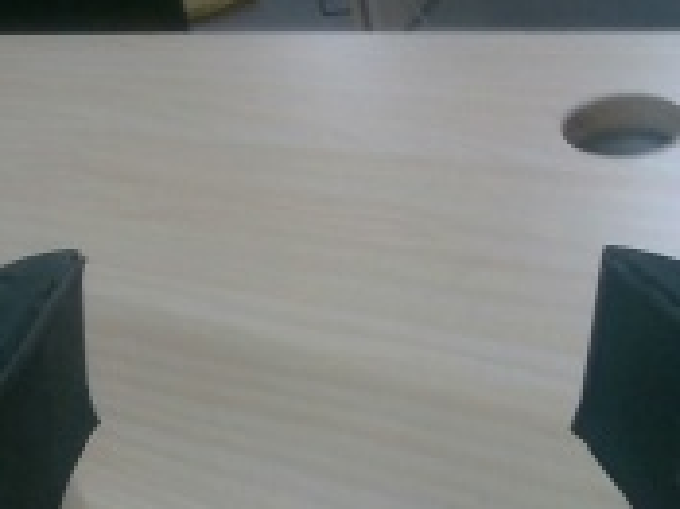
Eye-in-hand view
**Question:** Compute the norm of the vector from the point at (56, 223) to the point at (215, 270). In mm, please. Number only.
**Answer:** 104

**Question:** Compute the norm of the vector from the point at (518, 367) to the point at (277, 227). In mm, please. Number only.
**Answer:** 129

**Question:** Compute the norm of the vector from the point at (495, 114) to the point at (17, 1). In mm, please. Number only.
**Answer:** 1045

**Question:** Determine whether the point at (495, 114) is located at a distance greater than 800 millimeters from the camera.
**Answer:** Nope.

